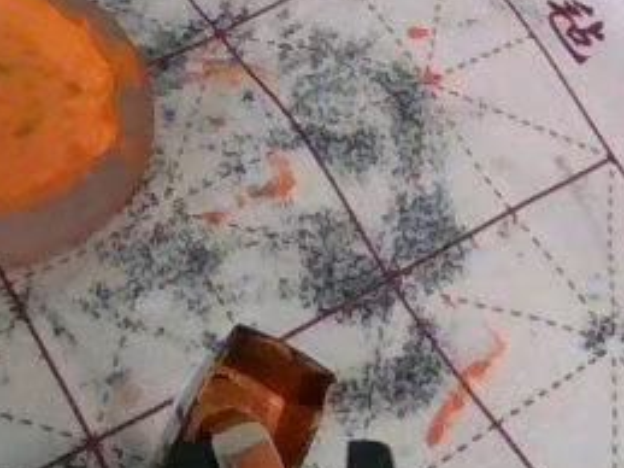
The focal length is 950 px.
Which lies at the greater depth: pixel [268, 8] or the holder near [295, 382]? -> pixel [268, 8]
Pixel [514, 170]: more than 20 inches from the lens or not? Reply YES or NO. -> NO
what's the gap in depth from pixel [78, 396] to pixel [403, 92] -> around 2.5 inches
